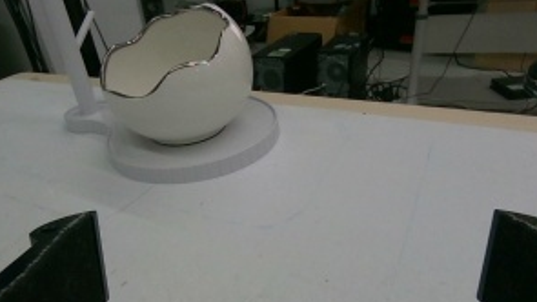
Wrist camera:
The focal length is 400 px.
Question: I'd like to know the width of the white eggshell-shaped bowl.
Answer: about 4.9 in

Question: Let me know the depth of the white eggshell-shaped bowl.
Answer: about 11.5 in

